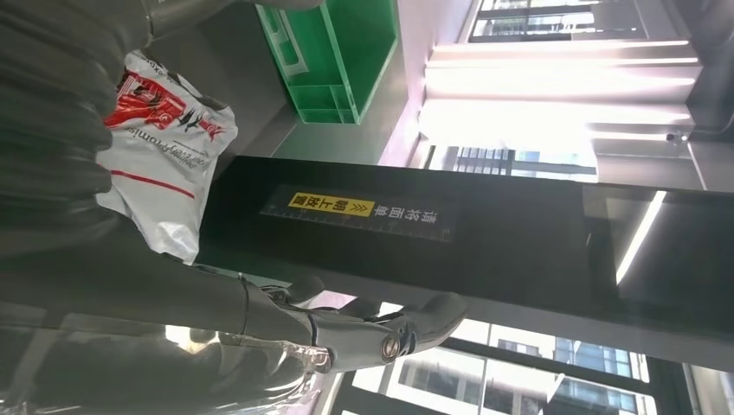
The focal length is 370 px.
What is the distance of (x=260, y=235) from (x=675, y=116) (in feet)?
12.44

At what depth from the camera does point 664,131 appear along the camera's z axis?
10.104ft

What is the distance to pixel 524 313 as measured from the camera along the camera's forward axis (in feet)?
0.89

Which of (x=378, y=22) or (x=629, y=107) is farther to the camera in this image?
(x=629, y=107)

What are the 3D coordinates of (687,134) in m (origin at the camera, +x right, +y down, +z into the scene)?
(2.639, -0.640, 3.020)

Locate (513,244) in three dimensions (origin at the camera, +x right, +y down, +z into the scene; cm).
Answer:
(12.2, 2.6, 30.5)

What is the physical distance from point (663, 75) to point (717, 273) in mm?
3649

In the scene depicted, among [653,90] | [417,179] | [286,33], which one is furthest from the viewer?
[653,90]

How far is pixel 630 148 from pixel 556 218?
3.65 meters

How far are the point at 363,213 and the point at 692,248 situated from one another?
260 millimetres

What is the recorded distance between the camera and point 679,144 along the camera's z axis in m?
3.07

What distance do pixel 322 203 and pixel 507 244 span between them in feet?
0.60

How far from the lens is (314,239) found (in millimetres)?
353

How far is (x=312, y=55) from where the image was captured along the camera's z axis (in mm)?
558

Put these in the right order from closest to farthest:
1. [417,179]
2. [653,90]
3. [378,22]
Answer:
[417,179] → [378,22] → [653,90]

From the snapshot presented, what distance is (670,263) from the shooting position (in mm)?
268

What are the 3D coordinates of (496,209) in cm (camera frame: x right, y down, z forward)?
(11.8, -0.2, 33.4)

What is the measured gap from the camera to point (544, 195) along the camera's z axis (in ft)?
1.09

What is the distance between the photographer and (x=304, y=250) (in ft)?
1.14

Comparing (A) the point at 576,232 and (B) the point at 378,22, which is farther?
(B) the point at 378,22

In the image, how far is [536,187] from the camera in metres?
0.34

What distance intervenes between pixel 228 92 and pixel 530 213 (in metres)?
0.37

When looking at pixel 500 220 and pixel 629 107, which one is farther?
pixel 629 107
